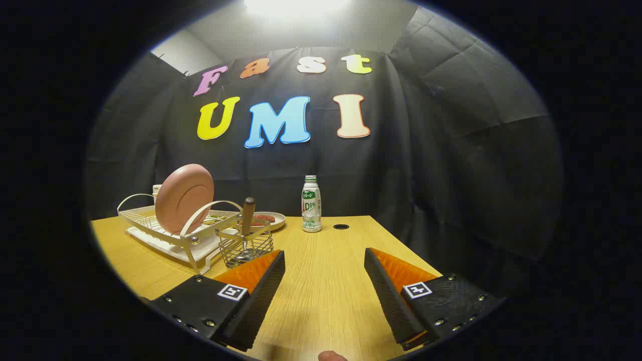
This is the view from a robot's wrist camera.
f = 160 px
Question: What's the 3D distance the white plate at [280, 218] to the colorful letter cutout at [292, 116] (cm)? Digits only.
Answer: 56.2

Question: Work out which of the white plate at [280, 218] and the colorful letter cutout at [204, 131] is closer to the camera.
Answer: white plate

